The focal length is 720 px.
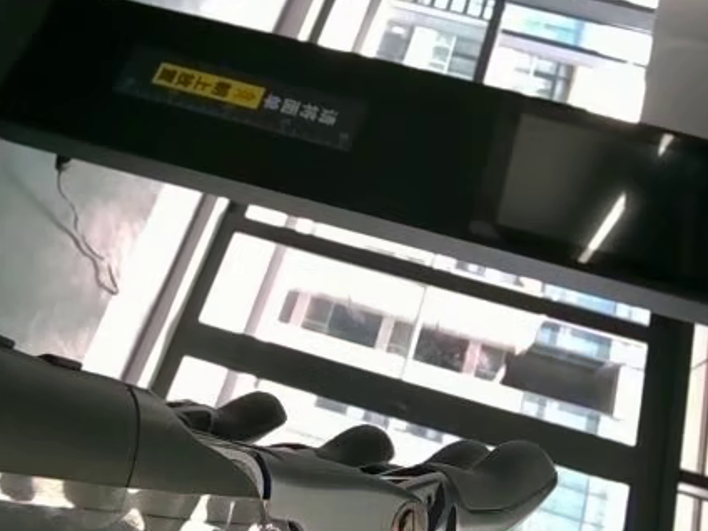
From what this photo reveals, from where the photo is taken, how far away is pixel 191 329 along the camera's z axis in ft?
11.190

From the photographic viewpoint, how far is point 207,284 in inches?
136.79

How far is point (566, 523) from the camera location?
3121mm

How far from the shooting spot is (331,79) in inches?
23.36

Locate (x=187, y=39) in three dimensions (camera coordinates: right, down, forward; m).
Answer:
(-0.141, -0.192, 0.609)

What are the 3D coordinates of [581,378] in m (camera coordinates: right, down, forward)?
(1.091, 0.539, 3.427)

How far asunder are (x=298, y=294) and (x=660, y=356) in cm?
179.9

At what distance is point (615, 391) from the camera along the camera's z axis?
11.133 ft

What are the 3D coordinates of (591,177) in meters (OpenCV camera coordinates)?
(0.186, -0.069, 0.559)

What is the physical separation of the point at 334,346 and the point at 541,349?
1.006 m

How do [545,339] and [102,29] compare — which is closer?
[102,29]

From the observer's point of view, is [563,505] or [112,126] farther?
[563,505]

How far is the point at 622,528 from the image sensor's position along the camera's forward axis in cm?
310.7

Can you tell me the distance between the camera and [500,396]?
3.382 metres

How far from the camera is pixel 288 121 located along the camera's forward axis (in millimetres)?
578

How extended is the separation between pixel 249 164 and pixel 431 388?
2950mm

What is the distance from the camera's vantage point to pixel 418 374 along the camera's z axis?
11.277ft

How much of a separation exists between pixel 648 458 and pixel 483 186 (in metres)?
3.095

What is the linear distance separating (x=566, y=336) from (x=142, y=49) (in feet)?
10.521

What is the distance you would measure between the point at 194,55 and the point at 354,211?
0.198 metres

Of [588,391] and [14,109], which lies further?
[588,391]
